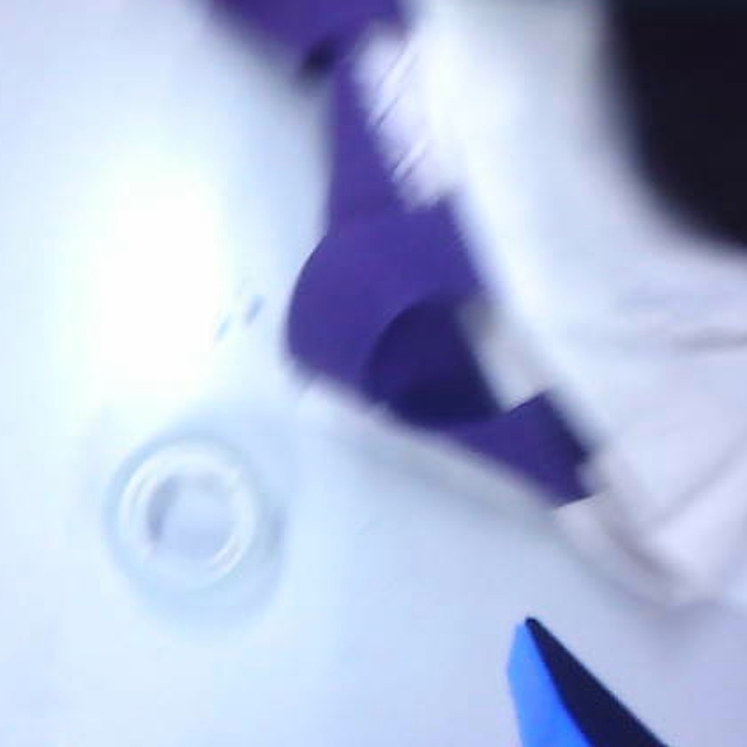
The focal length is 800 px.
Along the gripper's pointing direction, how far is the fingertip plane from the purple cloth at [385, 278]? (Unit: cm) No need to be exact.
11cm
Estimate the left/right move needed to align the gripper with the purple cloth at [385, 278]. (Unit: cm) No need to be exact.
Right: 3cm
